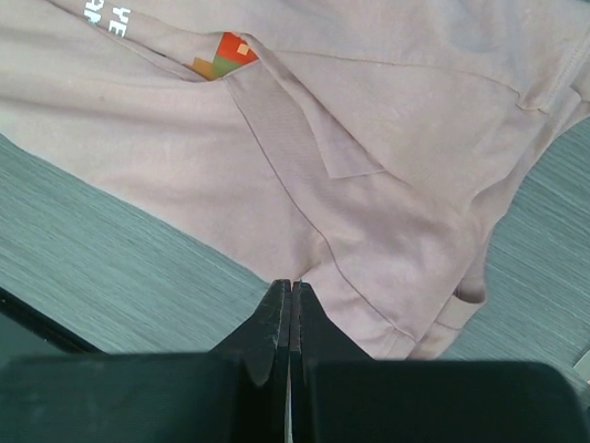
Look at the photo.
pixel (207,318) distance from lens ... 33.5 cm
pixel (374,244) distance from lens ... 29.3 cm
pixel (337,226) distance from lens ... 29.6 cm
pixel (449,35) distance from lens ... 25.0 cm
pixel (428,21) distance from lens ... 25.6 cm
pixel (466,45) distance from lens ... 24.8 cm
